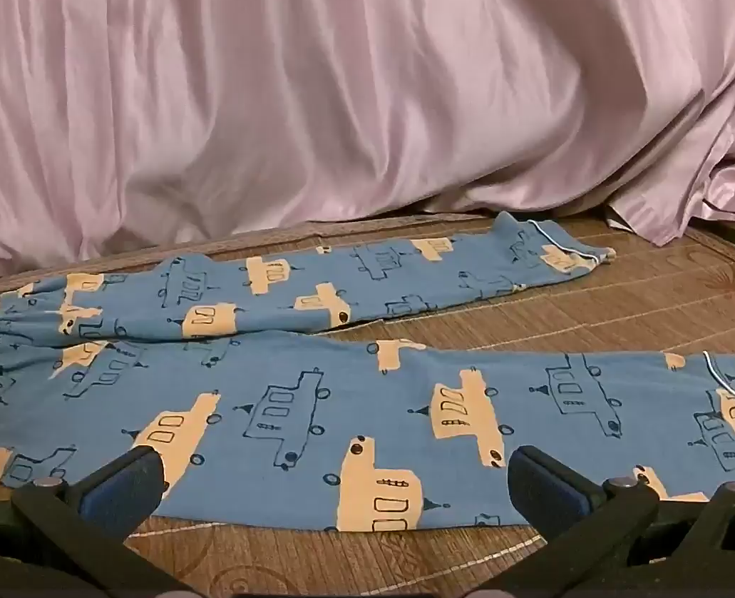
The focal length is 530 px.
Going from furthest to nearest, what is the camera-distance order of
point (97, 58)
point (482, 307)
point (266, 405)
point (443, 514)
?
point (97, 58) → point (482, 307) → point (266, 405) → point (443, 514)

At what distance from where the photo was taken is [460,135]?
23.48 inches

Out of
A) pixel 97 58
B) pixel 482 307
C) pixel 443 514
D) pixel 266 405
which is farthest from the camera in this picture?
pixel 97 58

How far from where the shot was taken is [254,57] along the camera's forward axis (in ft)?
1.722

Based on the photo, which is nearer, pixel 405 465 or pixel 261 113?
pixel 405 465

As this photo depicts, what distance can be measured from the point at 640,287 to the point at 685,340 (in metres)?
0.111

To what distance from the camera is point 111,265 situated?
0.519 metres

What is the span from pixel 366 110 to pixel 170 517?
0.499 m

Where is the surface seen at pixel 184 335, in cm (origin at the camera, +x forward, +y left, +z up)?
(35.9, 12.9, -2.5)

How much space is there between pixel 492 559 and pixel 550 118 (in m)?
0.530

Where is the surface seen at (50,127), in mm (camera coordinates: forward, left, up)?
(511, 359, 202)

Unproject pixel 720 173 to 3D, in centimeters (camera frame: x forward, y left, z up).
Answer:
(61.9, -50.1, 18.3)

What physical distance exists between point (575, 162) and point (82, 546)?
0.645 m

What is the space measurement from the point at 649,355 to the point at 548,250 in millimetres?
212

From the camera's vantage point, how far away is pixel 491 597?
0.180 ft

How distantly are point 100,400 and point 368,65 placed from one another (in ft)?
1.534

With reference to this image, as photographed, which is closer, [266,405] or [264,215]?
[266,405]

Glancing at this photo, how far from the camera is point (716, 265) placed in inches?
19.87

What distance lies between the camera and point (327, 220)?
2.083 ft

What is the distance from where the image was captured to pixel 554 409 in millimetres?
273

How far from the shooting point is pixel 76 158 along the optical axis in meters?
0.534

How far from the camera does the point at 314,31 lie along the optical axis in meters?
0.539
